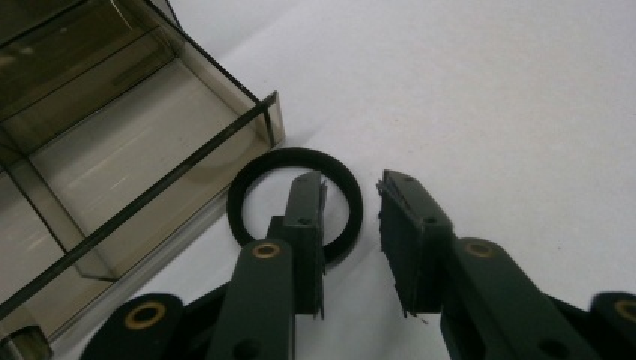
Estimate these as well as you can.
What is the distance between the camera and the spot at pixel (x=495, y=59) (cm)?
15.1
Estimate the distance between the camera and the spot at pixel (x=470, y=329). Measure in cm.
6.2
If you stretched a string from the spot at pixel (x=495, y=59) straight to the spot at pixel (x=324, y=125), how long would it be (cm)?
8.8
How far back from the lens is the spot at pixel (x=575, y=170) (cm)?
12.8
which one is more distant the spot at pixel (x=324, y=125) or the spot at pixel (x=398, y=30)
spot at pixel (x=398, y=30)
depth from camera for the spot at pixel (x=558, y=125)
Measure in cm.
13.6
